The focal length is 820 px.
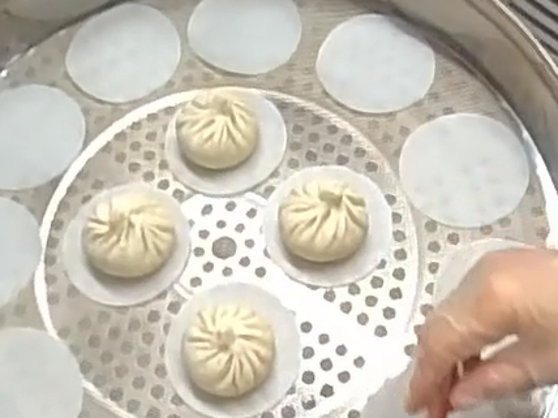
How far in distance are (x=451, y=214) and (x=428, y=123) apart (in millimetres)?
78

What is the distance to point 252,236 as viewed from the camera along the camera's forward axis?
0.62m

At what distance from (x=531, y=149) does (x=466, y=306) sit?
279 mm

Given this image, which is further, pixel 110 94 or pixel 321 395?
pixel 110 94

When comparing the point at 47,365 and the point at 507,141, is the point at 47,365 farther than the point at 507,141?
No

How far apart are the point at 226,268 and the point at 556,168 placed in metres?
0.27

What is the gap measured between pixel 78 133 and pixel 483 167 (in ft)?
1.08

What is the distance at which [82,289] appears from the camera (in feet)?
1.99

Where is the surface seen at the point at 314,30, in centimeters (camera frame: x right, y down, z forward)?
(3.1, -15.2, 69.6)

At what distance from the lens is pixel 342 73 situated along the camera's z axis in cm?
67.3

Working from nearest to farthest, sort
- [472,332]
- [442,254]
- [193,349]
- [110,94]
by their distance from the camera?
1. [472,332]
2. [193,349]
3. [442,254]
4. [110,94]

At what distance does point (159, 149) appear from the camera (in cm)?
66.4

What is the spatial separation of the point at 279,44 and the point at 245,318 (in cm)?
25.5

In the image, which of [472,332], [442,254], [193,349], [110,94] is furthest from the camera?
[110,94]

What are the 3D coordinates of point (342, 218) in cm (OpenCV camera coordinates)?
(4.4, 0.6, 58.0)

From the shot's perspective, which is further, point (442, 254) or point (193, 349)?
point (442, 254)

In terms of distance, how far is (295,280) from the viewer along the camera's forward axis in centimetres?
61.0

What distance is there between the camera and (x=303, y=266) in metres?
0.61

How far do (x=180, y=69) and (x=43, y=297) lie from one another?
22.0cm

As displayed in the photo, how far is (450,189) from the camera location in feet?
2.09

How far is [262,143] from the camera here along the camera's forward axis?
67.2 centimetres

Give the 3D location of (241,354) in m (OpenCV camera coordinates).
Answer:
(-0.024, 0.096, 0.544)

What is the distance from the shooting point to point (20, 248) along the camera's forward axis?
0.63m
